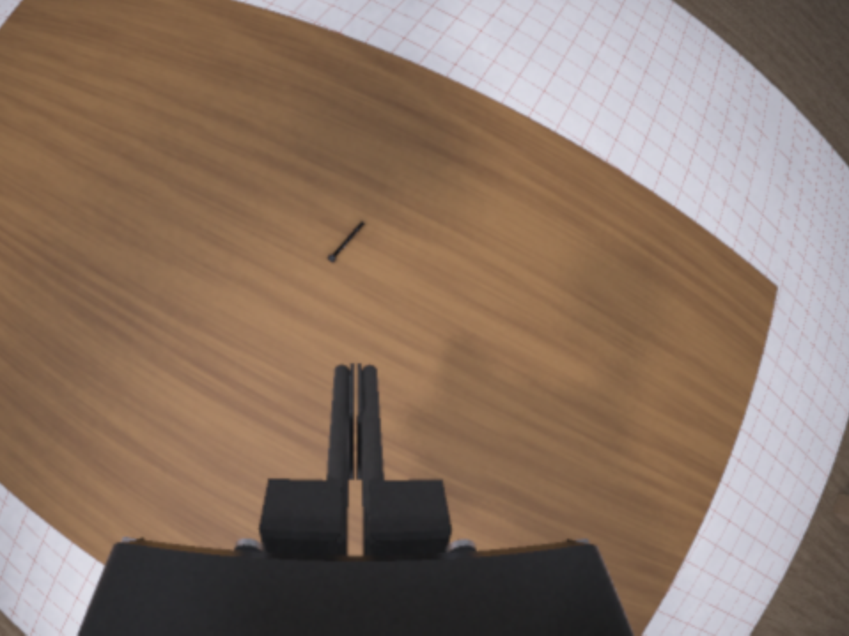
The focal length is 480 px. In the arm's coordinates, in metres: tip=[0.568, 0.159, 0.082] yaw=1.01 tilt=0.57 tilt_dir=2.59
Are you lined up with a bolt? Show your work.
Bolt: at (344, 243)
Going straight down, the gripper lands at: (357, 386)
Error right in the image ≈ -0.007 m
Error up in the image ≈ 0.072 m
Image right, in the arm's axes = (cos(yaw), sin(yaw)) = (cos(1.01), sin(1.01)) = (0.532, 0.847)
Image up, in the arm's axes = (-sin(yaw), cos(yaw)) = (-0.847, 0.532)
Move = error right × image right + error up × image up = -0.007 × (0.532, 0.847) + 0.072 × (-0.847, 0.532) = (-0.065, 0.032) m
Goal = tip + move = (0.568, 0.159) + (-0.065, 0.032) = (0.503, 0.191) m
Distance to move = √((-0.065)² + 0.032²) = 0.072 m
Lined up (within 0.02 m)? 0.072 ≥ 0.02, so no
